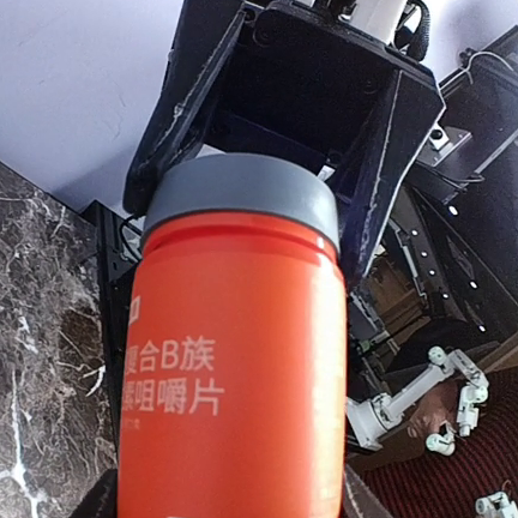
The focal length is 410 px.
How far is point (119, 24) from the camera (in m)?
0.502
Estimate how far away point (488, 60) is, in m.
0.592
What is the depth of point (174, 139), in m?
0.098
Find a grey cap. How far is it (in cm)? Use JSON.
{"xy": [226, 182], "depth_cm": 8.6}
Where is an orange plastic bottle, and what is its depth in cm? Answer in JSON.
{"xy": [234, 402], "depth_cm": 6.8}
